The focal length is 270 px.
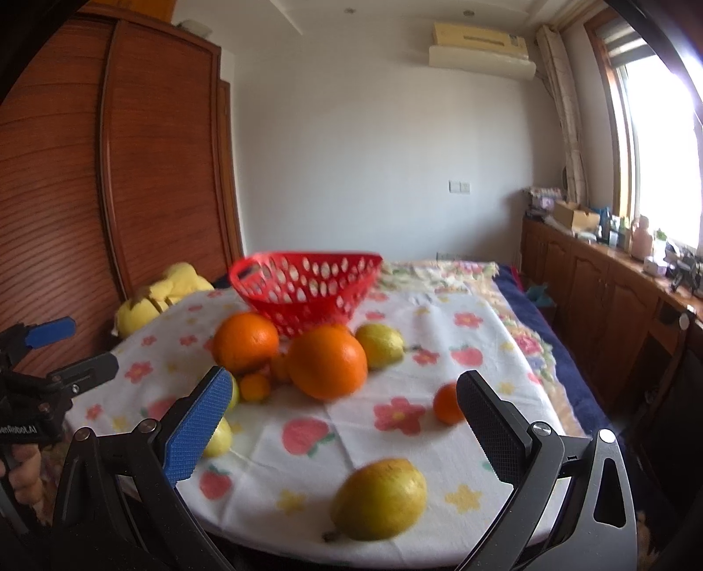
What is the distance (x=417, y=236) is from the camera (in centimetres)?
213.5

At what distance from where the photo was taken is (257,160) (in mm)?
2122

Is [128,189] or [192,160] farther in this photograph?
[192,160]

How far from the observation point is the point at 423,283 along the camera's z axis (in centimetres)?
127.0

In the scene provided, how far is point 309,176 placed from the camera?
2.108 m

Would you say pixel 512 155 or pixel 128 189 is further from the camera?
pixel 512 155

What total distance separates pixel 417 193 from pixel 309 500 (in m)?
2.140

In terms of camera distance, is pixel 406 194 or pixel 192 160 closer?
pixel 192 160

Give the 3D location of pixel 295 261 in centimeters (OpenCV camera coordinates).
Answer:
(-9.9, -5.8, 53.0)

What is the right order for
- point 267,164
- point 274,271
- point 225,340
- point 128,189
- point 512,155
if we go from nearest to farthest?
point 225,340
point 274,271
point 128,189
point 512,155
point 267,164

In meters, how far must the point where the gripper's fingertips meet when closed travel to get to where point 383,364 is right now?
0.195

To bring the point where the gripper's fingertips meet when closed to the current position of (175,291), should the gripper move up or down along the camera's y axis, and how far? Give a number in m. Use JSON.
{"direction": "up", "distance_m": 0.035}

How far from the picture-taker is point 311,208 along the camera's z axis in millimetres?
2219

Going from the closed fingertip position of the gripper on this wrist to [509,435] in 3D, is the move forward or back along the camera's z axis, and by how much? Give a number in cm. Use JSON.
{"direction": "back", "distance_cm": 6.7}

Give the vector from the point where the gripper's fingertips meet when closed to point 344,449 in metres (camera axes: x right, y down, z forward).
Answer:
(-0.002, 0.111, 0.093)

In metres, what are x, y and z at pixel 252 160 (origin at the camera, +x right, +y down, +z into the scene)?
(-0.826, -1.169, 2.127)

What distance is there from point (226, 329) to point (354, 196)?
6.556 ft

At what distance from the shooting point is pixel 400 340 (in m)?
0.317

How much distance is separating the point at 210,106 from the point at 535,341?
179.8 centimetres

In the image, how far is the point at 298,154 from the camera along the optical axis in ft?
6.696

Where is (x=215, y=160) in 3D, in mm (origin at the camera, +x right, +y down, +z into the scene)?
(-682, -689, 1187)

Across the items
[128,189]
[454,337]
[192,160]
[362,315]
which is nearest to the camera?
[454,337]

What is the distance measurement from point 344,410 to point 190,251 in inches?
45.09

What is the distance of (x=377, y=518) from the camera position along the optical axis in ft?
0.390

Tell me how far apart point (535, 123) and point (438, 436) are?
246.1cm

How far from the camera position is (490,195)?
185.2 cm

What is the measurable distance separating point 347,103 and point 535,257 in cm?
189.2
